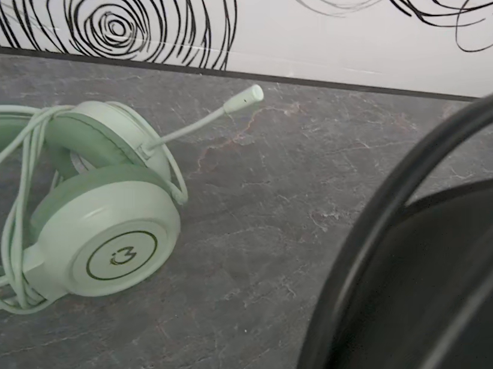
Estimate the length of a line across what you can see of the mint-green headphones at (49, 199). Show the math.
Real span ≈ 13.9 cm
Edges: (42, 109), (57, 298)
Span in pixels = √((57 - 42)² + (298 - 109)²) = 190 px
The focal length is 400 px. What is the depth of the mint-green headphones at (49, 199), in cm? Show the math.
Depth = focal length · real span / span in pixels = 400 · 13.9 / 190 = 29.3 cm
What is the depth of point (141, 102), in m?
0.473
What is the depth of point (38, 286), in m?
0.280
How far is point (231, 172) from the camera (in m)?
0.450
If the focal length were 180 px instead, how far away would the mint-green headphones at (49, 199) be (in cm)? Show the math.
Depth = focal length · real span / span in pixels = 180 · 13.9 / 190 = 13.2 cm
